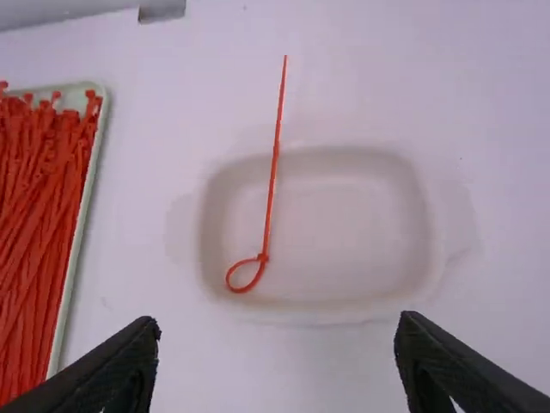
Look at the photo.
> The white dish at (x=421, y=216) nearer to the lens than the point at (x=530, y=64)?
yes
